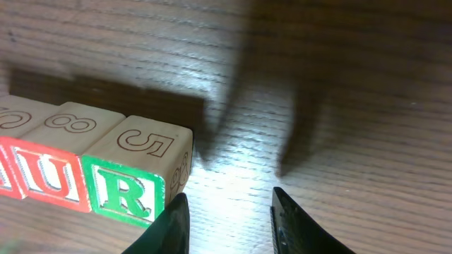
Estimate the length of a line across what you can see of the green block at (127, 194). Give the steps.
True size ≈ 2.9 cm
Edges: (86, 183), (164, 204)
Size in pixels = √((164 - 86)² + (204 - 183)²) = 81 px
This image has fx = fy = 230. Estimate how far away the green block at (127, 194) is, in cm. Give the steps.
Depth = focal length · true size / size in pixels = 230 · 2.9 / 81 = 8.2 cm
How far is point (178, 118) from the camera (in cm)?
9.7
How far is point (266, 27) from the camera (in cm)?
7.4
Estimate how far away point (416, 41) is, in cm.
6.9
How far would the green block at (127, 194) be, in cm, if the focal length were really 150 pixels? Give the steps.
Depth = focal length · true size / size in pixels = 150 · 2.9 / 81 = 5.4 cm
